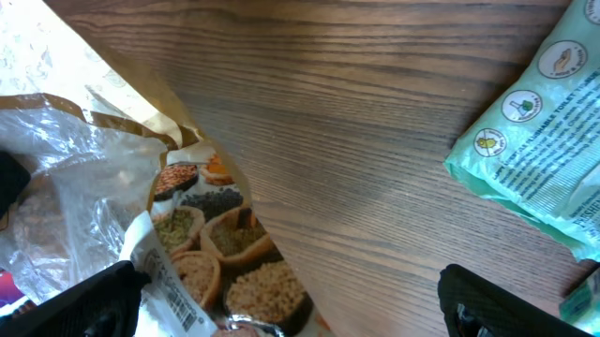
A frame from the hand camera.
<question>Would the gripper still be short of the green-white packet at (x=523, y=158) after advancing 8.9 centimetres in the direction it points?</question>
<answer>no</answer>
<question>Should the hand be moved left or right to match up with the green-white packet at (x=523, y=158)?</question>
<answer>right</answer>
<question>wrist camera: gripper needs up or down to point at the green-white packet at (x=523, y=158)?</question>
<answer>up</answer>
